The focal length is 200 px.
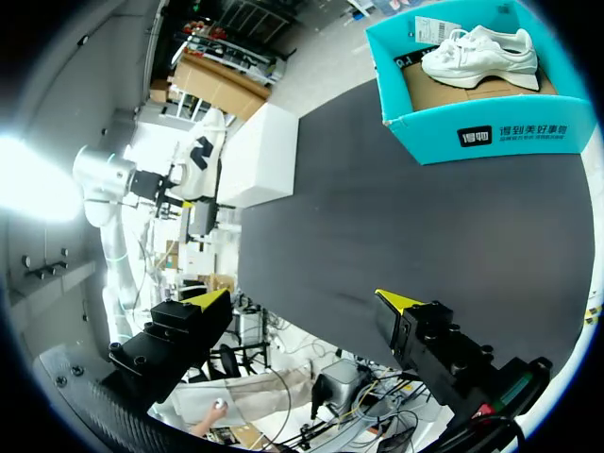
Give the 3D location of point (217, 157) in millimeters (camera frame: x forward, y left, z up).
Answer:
(494, 234, 178)

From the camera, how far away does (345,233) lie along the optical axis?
1.493ft

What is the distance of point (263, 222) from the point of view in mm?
761

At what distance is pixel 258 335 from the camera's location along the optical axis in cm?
190.0

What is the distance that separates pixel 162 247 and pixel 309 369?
3.727m

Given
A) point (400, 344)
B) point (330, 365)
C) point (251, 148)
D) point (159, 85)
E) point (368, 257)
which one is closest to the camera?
point (400, 344)

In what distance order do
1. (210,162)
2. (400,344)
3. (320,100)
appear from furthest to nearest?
1. (320,100)
2. (210,162)
3. (400,344)

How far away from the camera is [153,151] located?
11.484 feet

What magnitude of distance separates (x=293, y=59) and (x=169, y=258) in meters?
4.472

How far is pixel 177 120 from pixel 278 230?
507.0cm

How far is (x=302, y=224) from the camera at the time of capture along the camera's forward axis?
58.1 centimetres

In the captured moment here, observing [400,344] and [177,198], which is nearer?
[400,344]

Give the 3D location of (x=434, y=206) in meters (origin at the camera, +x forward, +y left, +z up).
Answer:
(0.302, -0.237, 0.028)

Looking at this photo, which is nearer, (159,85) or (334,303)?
(334,303)

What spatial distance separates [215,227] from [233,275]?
1.472 m

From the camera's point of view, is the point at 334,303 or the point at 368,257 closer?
the point at 368,257

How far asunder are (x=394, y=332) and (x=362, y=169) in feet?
1.348

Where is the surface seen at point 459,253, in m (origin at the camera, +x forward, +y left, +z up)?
(0.256, -0.262, -0.052)

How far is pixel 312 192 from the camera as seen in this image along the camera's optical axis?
0.562m

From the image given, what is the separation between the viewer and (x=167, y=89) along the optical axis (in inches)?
114.59

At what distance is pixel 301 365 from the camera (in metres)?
1.519

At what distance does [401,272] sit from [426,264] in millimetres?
52

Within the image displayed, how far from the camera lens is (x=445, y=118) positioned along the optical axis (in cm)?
17.7
